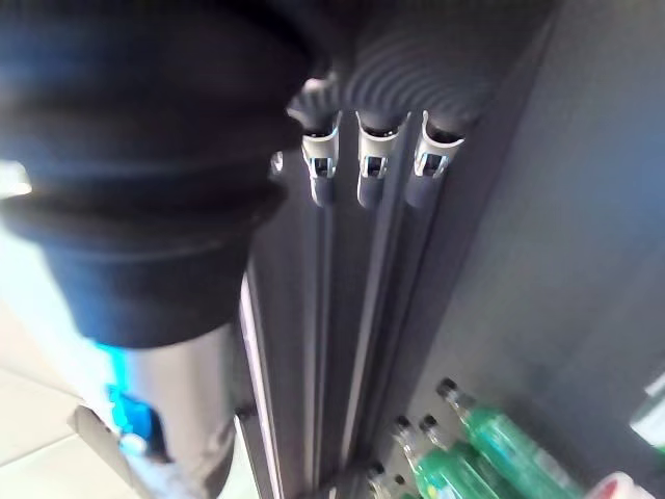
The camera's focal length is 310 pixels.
> Which one is deeper in the image, the point at (213, 444) or the point at (129, 362)?
The point at (213, 444).
> I want to know how far the point at (201, 462) is from the camera. Give it in m.
0.109 metres.
> how much deeper in the frame is the point at (451, 457) than the point at (525, 19)
Give it in m.
0.371 metres.
> Camera-to-point at (117, 294) range? Give it in m.
0.067 metres.
> Let me know the depth of the point at (235, 276). Give it in m.
0.080 metres.
> So how far is the point at (525, 19) from the point at (235, 276)? Give it in m.
0.084 metres.
> So how far is the point at (129, 362) from the point at (451, 457)? Give it in m.
0.486 metres.
